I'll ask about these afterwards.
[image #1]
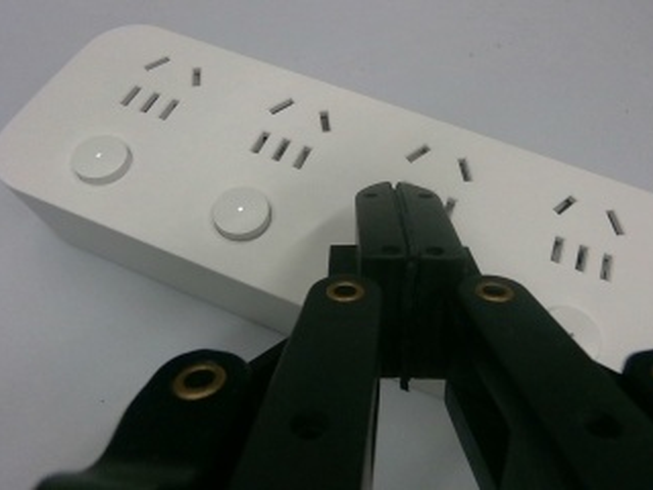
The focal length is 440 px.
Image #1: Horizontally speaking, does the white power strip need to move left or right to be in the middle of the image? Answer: right
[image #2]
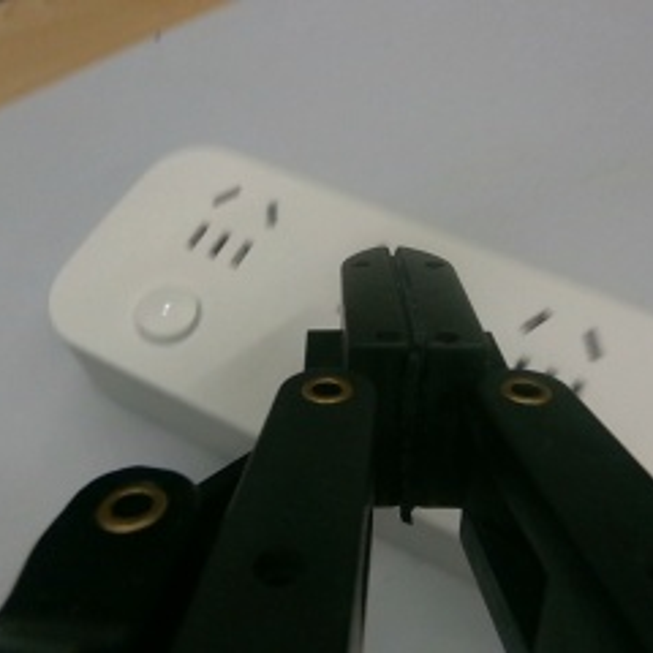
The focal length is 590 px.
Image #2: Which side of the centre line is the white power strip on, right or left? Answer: left
